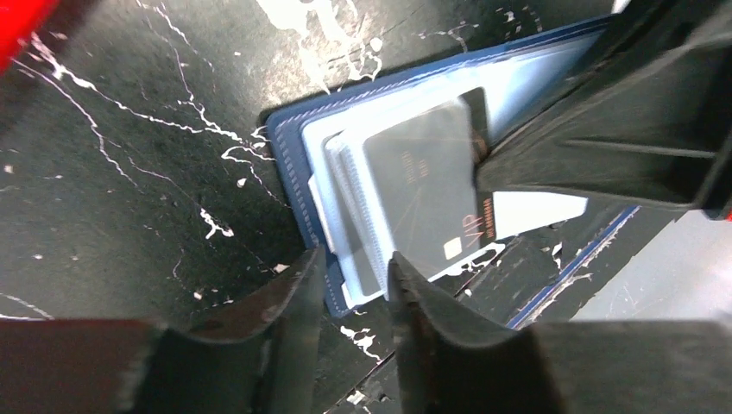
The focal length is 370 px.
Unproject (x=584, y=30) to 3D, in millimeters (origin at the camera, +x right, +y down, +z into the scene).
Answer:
(94, -75, 153)

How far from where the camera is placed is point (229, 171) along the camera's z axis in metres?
0.134

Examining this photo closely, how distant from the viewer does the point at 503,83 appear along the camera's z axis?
0.504 ft

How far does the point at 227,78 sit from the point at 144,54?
2.4 centimetres

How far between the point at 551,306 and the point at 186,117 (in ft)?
0.897

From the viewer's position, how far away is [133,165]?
0.120 metres

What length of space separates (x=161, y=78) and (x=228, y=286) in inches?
3.25

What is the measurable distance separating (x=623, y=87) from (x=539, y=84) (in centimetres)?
4.0

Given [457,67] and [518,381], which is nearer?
[518,381]

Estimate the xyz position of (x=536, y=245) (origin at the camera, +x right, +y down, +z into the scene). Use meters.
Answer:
(0.115, 0.023, 0.241)

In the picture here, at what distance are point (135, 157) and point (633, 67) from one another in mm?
164

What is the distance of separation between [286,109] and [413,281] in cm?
7.5

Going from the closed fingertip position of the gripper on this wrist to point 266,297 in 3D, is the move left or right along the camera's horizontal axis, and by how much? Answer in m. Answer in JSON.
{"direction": "left", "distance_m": 0.021}

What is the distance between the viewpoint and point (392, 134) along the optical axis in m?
0.142

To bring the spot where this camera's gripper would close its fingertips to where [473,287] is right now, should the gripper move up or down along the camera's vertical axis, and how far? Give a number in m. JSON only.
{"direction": "down", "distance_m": 0.030}

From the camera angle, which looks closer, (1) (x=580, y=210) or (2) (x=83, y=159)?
(2) (x=83, y=159)

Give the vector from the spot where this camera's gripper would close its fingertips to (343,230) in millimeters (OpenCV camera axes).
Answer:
(-4, -9, 6)

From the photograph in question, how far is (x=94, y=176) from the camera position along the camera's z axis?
117 millimetres

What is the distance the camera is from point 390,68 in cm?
14.6

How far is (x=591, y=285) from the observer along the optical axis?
29.3cm

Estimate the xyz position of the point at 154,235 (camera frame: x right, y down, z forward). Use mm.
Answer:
(-73, 9, 132)

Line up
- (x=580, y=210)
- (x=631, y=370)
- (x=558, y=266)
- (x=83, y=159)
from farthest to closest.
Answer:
(x=558, y=266), (x=580, y=210), (x=83, y=159), (x=631, y=370)

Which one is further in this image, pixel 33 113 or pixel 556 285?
pixel 556 285

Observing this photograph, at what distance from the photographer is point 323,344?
19.1 cm

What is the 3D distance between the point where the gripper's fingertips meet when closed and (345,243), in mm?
11

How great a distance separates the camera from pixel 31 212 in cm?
11.3

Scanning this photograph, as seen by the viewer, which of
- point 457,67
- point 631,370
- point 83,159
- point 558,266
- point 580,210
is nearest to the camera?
point 631,370
